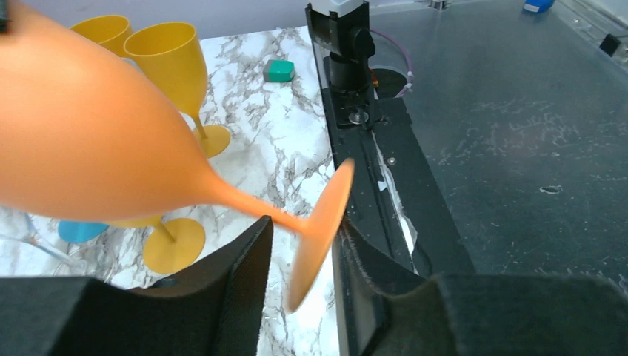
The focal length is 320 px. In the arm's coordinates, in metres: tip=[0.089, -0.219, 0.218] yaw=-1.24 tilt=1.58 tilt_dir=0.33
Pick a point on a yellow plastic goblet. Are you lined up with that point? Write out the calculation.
Yellow plastic goblet: at (179, 66)
Spot straight below the gripper: (302, 226)
Error right in the image ~ -0.154 m
Error up in the image ~ 0.259 m
Image right, in the arm's axes = (cos(yaw), sin(yaw)) = (cos(-1.24), sin(-1.24)) = (0.325, -0.946)
Image up, in the arm's axes = (-sin(yaw), cos(yaw)) = (0.946, 0.325)
Move = error right * image right + error up * image up = -0.154 * (0.325, -0.946) + 0.259 * (0.946, 0.325) = (0.195, 0.230) m
Goal = tip + move = (0.089, -0.219) + (0.195, 0.230) = (0.284, 0.011) m
Length of the move = sqrt(0.195**2 + 0.230**2) = 0.302 m
Lined up (within 0.02 m)? 0.302 >= 0.02, so no
